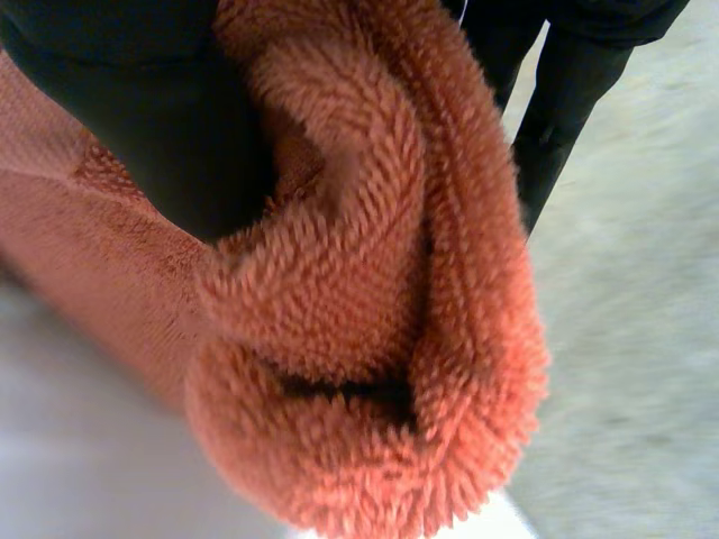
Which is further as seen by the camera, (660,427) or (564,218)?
(564,218)

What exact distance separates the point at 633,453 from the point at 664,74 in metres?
0.454

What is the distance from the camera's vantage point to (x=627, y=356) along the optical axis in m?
0.484

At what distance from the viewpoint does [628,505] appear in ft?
1.465

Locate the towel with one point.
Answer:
(371, 326)

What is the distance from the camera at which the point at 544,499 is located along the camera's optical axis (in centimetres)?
48.5

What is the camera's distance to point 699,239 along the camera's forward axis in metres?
0.480

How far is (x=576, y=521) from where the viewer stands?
465mm

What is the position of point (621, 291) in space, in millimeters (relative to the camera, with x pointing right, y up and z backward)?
(306, -29, -505)

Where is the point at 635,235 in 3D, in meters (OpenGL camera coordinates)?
(0.327, 0.036, -0.514)

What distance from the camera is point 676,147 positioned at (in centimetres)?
51.8

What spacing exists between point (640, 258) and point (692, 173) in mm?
114

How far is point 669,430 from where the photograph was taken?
44.7 cm

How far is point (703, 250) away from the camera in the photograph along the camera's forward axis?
47.5 cm

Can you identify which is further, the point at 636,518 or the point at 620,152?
the point at 620,152

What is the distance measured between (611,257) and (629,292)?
0.046 m

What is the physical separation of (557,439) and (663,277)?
21.5 cm
